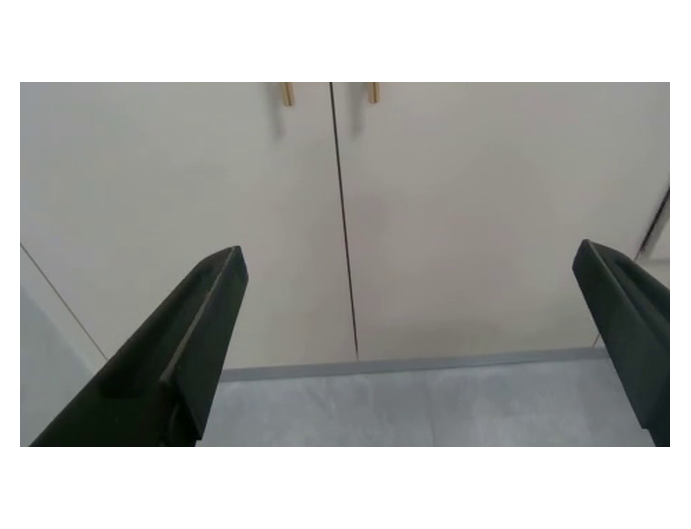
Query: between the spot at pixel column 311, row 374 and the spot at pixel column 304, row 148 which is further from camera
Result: The spot at pixel column 311, row 374.
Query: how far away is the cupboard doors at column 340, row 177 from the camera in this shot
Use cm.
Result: ~50.0cm.
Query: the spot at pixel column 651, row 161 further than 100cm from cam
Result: No.
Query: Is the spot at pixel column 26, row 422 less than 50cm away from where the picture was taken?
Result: No.
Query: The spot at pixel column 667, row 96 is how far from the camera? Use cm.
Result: ~44.0cm.
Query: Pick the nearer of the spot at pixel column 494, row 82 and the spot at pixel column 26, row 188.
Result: The spot at pixel column 494, row 82.
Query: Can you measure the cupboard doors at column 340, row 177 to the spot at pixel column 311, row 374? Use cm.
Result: ~45.1cm.
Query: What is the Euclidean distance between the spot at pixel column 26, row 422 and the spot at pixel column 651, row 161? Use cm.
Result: ~84.2cm.
